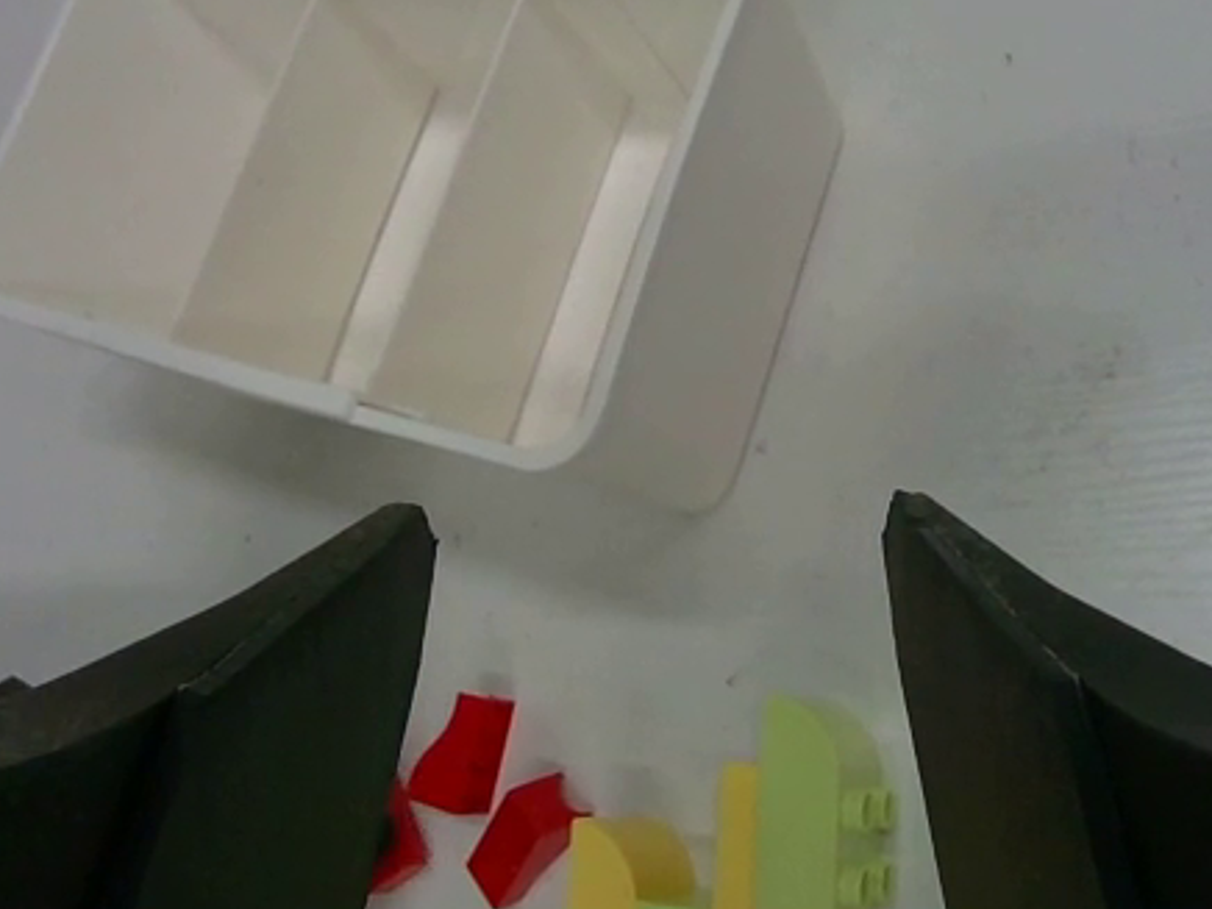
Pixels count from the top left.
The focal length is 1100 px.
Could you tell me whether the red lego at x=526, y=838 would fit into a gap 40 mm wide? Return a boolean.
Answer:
true
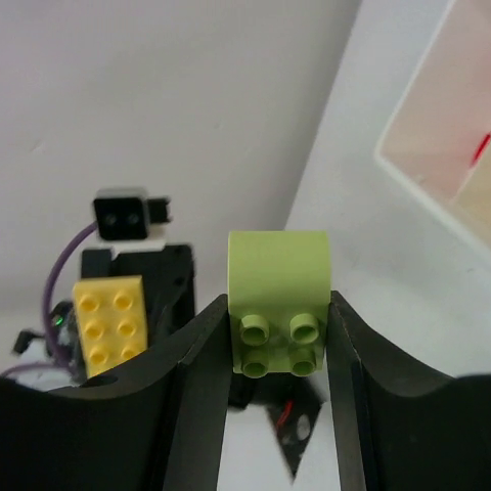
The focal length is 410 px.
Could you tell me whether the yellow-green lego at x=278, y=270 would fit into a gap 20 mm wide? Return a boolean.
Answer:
false
